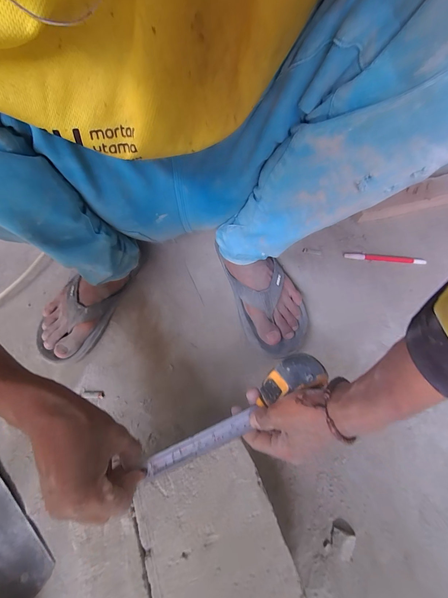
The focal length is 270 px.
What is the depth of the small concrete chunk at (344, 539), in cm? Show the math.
Edge pixels: (344, 519), (342, 561)
Physical size across the line of sight ≈ 5.3 cm
Apparent size = sqrt((344 - 342)^2 + (561 - 519)^2) = 42 px
Distance = focal length * physical size / apparent size = 270 * 5.3 / 42 = 34.1 cm
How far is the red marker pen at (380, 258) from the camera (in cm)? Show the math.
Edge pixels: (343, 255), (426, 261)
Physical size across the line of sight ≈ 15.9 cm
Apparent size = sqrt((426 - 343)^2 + (261 - 255)^2) = 83 px
Distance = focal length * physical size / apparent size = 270 * 15.9 / 83 = 51.7 cm
